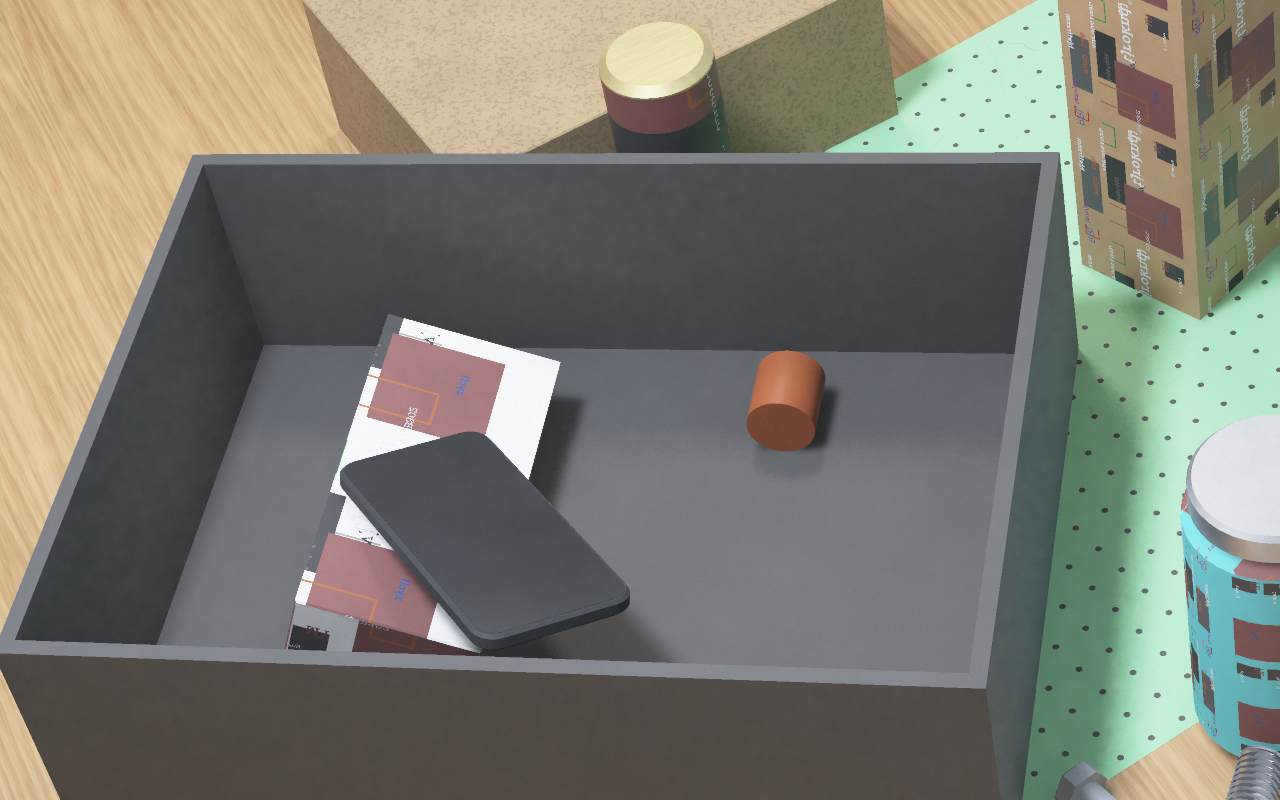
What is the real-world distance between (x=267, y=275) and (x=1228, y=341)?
1.475 ft

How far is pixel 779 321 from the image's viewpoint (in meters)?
1.540

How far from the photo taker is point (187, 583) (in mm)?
1510

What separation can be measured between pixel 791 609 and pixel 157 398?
0.977ft

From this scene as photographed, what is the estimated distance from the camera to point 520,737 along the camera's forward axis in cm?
131.5

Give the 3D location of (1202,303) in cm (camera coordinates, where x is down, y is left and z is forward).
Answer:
(-4.4, -25.7, 152.1)

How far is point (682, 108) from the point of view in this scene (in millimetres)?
1505

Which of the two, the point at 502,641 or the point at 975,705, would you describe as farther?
the point at 502,641

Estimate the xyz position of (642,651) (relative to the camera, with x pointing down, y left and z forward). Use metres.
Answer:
(0.108, -0.001, 1.438)

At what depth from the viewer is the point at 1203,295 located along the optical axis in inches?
59.79

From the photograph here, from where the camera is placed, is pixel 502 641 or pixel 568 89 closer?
pixel 502 641

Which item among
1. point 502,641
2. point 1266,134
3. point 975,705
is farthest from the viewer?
point 1266,134

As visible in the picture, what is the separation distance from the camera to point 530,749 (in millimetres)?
1319

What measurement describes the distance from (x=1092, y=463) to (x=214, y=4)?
604 mm

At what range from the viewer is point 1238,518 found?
4.119 feet

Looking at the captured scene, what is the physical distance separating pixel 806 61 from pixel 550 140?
5.49 inches

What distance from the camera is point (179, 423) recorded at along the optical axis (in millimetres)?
1509
